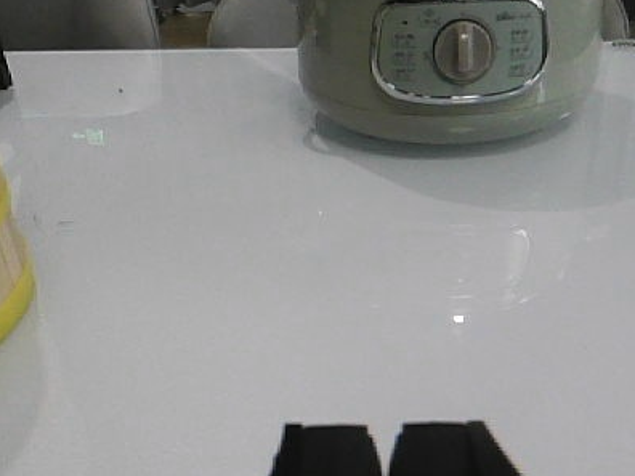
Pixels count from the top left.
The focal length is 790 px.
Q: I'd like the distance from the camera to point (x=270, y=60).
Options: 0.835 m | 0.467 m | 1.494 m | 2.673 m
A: 0.835 m
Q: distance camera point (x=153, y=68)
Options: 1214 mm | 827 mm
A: 827 mm
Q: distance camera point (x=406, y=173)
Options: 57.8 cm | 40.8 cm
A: 57.8 cm
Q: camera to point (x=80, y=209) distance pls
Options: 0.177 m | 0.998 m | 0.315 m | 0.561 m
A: 0.561 m
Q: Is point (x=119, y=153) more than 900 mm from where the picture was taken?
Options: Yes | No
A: No
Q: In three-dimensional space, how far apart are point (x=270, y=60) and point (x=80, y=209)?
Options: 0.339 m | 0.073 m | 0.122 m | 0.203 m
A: 0.339 m
